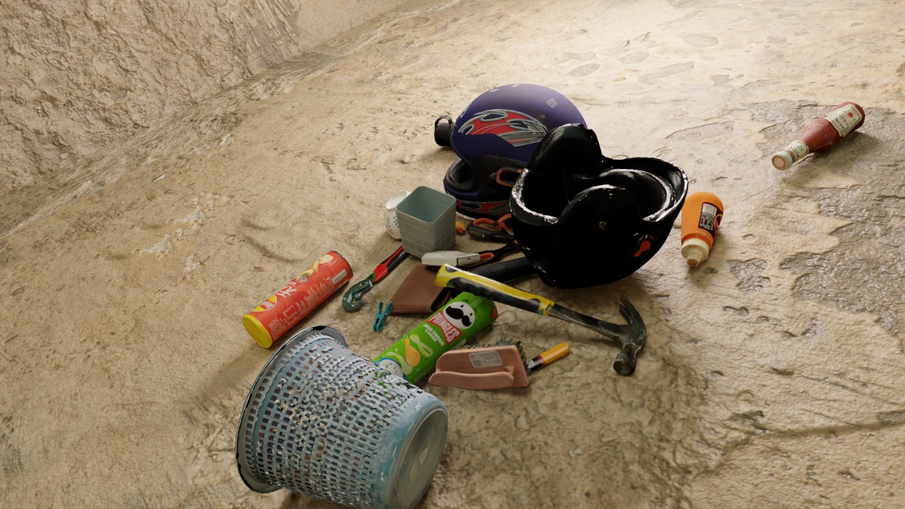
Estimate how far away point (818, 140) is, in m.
1.151
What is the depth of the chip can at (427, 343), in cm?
100.0
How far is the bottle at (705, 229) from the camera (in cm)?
105.9
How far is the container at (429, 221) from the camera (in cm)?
123.7
